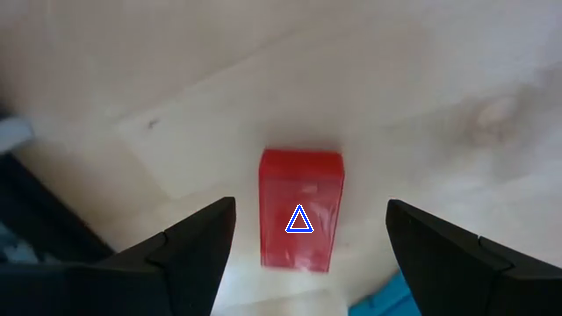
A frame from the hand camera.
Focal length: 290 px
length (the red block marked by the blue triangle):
5.7 cm.
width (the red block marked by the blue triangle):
3.3 cm.
